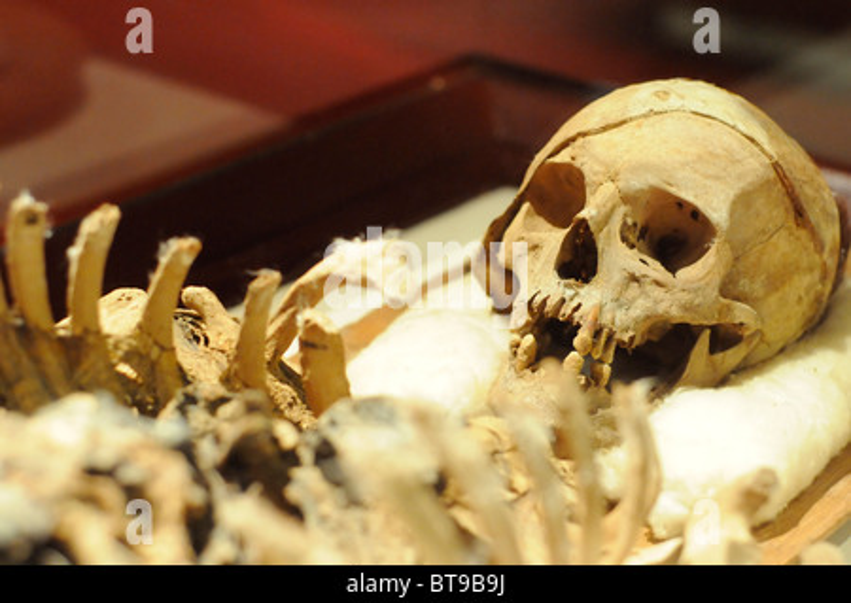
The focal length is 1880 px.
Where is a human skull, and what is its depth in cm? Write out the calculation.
Pixel: (670, 239)
Edges: (511, 269), (833, 201)
Size in the image = √((833 − 511)² + (269 − 201)²) = 329 px
Actual size ≈ 16.0 cm
Depth = focal length × actual size ÷ size in the image = 1880 × 16.0 ÷ 329 = 91.4 cm
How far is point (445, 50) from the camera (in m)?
1.383
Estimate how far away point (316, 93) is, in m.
1.302
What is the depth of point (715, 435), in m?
0.894
